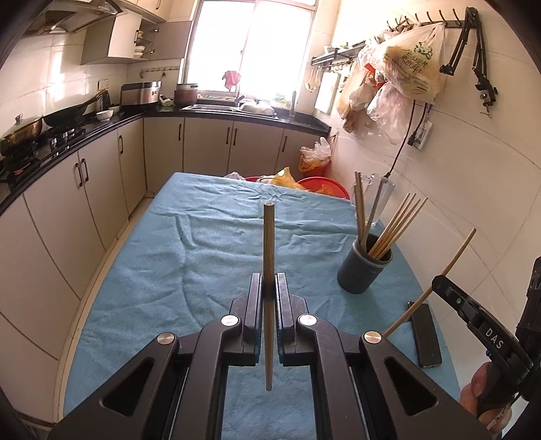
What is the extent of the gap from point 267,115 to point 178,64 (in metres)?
1.08

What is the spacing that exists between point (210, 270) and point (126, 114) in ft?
4.93

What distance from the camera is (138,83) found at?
1.03 metres

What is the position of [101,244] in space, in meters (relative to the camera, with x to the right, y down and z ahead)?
(-1.043, 0.120, 0.988)

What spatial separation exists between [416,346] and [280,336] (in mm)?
409

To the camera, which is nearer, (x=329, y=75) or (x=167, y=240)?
(x=167, y=240)

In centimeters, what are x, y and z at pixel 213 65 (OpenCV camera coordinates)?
(-53.0, -154.8, 151.6)

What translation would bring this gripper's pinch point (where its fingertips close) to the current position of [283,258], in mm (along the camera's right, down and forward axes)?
(30, 32, 291)

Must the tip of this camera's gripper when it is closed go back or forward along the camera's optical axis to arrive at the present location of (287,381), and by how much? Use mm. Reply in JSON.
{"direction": "forward", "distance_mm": 95}

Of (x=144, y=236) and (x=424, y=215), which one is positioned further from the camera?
(x=424, y=215)

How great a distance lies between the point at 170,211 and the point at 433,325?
0.67 metres

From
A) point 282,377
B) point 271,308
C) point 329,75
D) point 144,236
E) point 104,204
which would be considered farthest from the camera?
point 329,75

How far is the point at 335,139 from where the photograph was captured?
1.29 meters

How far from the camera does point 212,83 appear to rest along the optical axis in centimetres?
162.9

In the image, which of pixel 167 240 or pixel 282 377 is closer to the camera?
pixel 282 377

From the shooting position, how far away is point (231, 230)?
1.498 ft

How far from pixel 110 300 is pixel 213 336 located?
30.7cm

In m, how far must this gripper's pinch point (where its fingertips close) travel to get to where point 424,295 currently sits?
0.17

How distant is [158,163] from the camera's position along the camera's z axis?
1.48 m

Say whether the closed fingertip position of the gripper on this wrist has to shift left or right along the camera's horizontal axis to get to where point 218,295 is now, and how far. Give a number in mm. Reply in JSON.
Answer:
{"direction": "left", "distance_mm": 82}

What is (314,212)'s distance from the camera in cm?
59.5

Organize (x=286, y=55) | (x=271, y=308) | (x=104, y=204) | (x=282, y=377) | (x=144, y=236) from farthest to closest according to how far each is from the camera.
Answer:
1. (x=286, y=55)
2. (x=104, y=204)
3. (x=144, y=236)
4. (x=282, y=377)
5. (x=271, y=308)

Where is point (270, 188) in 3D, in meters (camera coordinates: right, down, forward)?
(0.005, -0.117, 0.650)

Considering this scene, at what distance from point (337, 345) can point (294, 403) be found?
23.8cm

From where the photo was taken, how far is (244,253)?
411mm

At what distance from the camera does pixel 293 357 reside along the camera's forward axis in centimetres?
6.3

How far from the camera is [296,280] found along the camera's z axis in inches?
15.05
